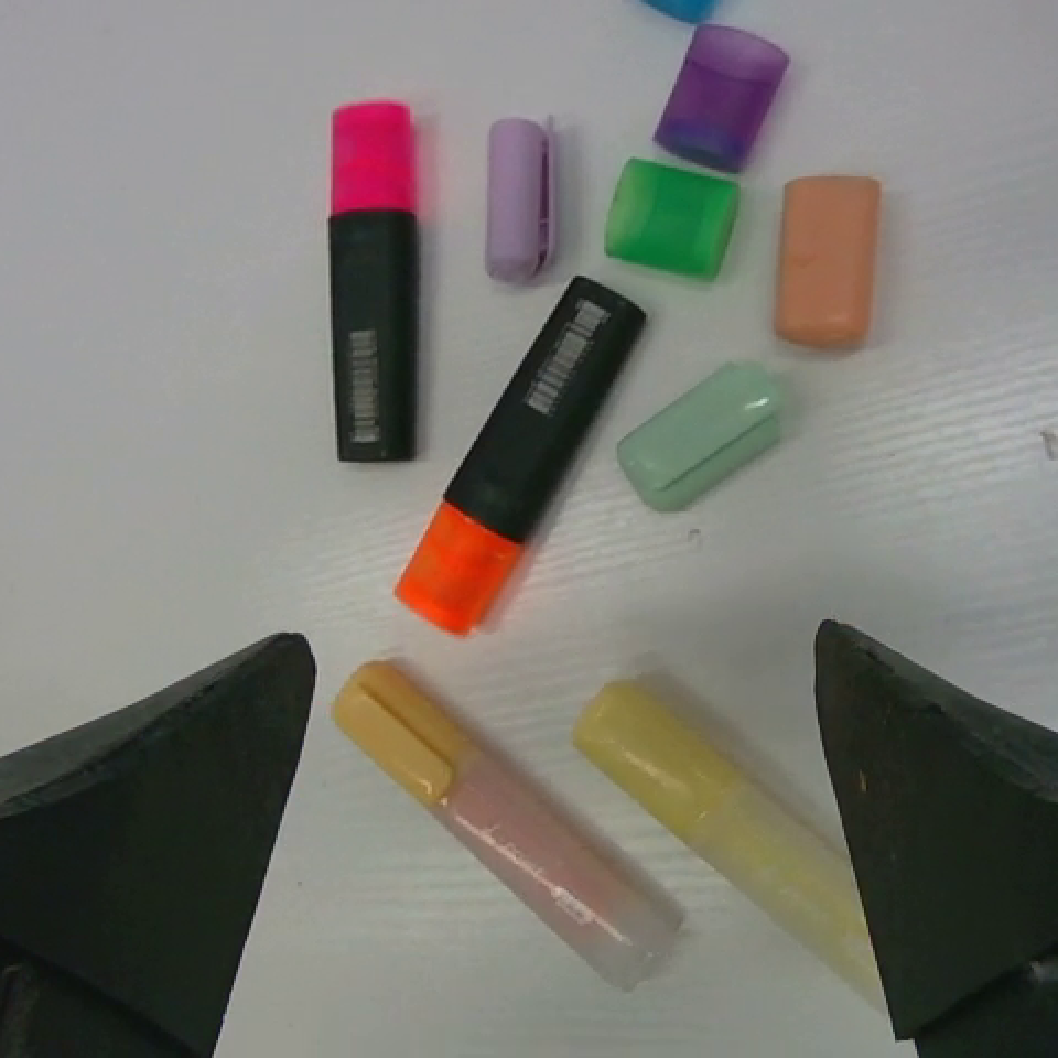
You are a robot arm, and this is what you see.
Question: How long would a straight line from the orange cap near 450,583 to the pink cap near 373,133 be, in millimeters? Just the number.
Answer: 132

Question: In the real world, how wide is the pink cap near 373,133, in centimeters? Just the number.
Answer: 2.3

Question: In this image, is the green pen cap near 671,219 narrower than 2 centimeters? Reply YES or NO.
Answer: NO

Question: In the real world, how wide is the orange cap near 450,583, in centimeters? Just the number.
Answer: 2.6

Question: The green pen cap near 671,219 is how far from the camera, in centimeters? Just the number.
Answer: 22.7

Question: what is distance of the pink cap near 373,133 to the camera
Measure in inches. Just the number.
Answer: 9.8

